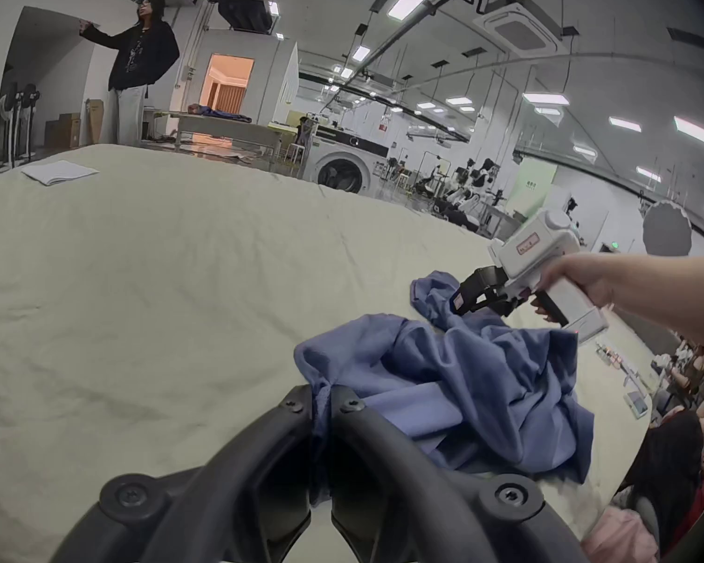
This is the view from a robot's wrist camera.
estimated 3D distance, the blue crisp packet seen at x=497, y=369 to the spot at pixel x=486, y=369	No blue crisp packet visible.
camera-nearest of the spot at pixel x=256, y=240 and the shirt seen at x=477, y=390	The shirt seen at x=477, y=390.
